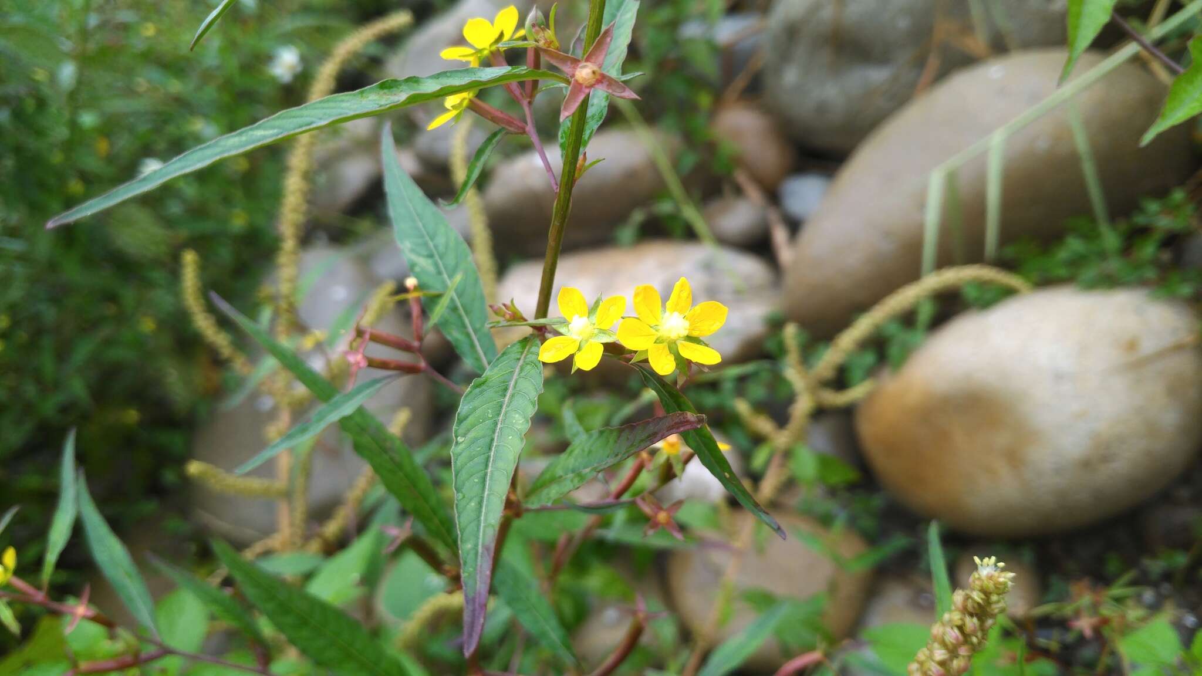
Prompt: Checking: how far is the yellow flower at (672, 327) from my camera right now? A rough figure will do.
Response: 12 centimetres

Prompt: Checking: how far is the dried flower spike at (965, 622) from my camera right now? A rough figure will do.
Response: 12 centimetres

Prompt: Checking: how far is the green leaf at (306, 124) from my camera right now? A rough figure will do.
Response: 10 centimetres

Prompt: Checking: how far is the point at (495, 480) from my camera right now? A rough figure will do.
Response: 10 centimetres

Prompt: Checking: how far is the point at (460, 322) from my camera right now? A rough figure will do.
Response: 15 centimetres

